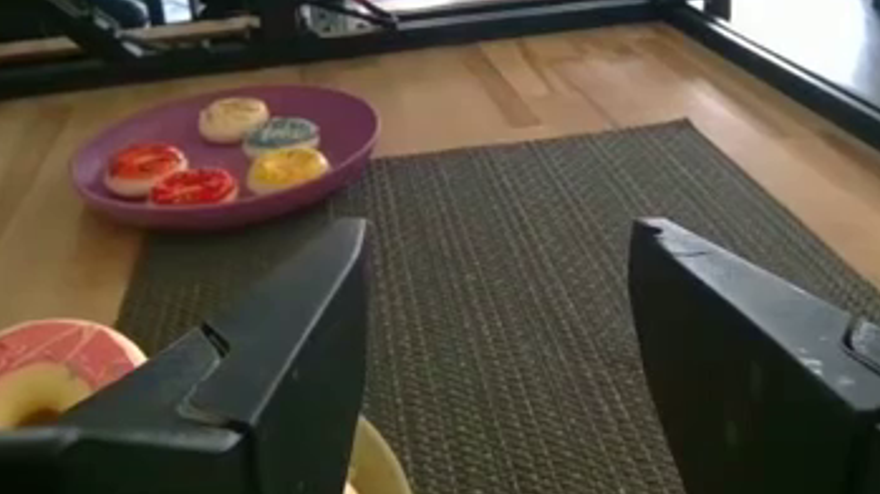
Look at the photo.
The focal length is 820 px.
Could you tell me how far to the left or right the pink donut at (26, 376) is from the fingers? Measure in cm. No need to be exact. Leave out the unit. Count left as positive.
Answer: +15
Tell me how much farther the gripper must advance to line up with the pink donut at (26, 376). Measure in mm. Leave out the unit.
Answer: 141
